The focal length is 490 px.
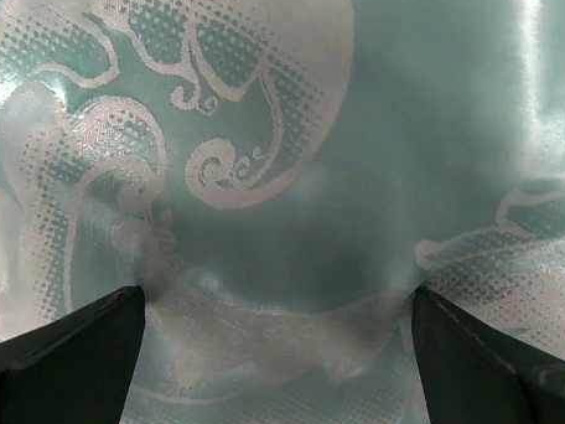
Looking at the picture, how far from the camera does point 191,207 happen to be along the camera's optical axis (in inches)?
5.51

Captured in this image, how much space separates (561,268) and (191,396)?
126 millimetres

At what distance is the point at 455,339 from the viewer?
0.347 ft

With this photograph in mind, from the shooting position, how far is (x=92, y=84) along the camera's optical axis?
130mm

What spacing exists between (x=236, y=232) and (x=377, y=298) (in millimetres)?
46

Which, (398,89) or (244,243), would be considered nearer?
(398,89)

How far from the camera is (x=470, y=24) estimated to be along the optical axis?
0.373 feet

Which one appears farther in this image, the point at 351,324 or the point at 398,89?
the point at 351,324

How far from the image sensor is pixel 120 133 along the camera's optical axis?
5.27 inches

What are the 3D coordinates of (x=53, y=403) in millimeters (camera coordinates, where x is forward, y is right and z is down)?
(95, -46, 38)

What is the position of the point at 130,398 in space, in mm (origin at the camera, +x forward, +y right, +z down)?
(172, -55, 67)

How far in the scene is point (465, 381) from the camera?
0.10 metres

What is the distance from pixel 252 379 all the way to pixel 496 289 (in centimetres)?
8.4

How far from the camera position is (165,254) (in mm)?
147

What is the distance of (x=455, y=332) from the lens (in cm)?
10.6

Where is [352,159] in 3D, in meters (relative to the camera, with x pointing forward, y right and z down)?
(0.129, 0.019, -0.014)

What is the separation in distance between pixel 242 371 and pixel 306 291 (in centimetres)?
4.0

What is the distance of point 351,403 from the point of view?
162mm

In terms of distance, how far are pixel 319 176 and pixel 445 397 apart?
6.4 centimetres

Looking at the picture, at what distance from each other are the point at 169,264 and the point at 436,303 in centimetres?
7.9
